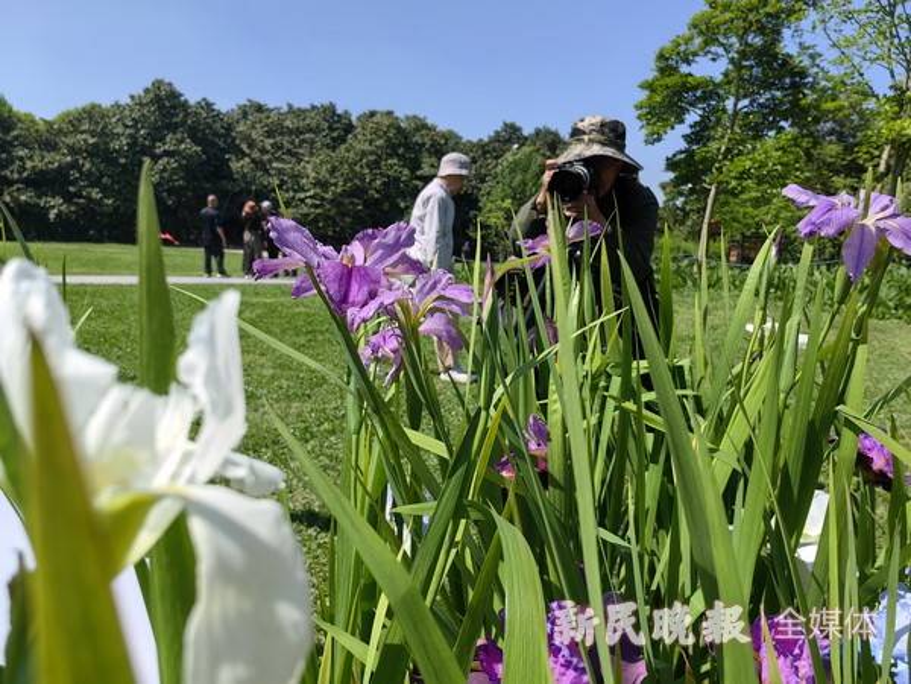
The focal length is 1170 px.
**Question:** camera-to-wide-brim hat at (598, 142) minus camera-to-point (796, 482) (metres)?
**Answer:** ~1.63 m

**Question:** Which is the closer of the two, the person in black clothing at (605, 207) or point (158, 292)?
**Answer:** Point (158, 292)

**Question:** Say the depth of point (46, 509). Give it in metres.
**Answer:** ~2.34 m

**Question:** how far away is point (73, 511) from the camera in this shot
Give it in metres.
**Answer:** ~2.35 m

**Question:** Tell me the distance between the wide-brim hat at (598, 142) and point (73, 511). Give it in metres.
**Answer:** ~3.04 m

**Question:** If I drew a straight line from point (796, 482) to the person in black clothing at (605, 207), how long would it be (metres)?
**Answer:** ~2.14 m

